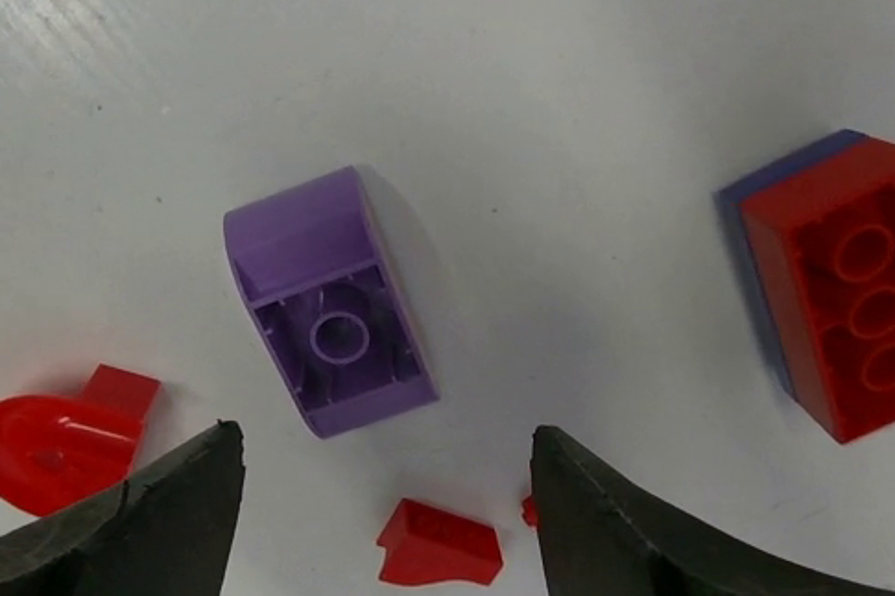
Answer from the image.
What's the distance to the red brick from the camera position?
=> 15.8 centimetres
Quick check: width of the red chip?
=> 2.1 centimetres
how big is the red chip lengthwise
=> 3.6 centimetres
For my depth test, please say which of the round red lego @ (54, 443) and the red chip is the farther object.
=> the red chip
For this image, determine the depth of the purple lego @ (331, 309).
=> 16.1 centimetres
